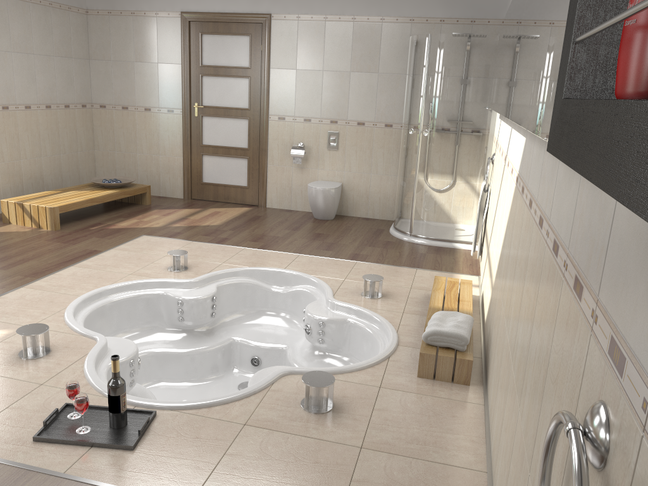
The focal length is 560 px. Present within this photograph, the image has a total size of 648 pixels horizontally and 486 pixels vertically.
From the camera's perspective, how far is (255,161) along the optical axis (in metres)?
6.53

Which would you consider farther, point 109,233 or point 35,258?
point 109,233

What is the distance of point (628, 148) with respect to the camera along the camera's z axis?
0.38 metres

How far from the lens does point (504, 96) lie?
2.76 m

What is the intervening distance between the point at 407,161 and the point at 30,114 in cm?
397

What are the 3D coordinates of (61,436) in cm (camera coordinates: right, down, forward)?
(-103, 76, 221)

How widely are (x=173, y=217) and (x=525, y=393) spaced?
4.88 meters

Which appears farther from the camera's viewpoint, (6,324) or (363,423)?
(6,324)

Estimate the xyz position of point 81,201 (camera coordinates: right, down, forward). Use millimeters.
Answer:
(-2340, -400, 5412)

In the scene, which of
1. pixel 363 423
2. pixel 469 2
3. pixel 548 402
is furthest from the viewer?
pixel 469 2

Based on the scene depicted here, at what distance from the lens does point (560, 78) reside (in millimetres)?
713

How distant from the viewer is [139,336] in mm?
3922

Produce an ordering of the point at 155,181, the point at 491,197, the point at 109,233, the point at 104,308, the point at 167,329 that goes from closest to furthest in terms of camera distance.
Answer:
the point at 104,308, the point at 167,329, the point at 491,197, the point at 109,233, the point at 155,181

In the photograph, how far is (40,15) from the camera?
19.3 feet

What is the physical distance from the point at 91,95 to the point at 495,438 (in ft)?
20.9

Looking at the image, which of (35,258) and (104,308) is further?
(35,258)

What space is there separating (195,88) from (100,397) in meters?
4.71

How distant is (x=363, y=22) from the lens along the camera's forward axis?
230 inches

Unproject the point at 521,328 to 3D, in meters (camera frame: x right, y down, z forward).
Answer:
(0.64, 0.28, 1.81)

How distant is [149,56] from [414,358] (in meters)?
5.12

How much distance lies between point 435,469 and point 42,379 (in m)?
1.83

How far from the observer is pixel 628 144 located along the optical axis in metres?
0.38

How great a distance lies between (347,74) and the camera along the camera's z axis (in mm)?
6018
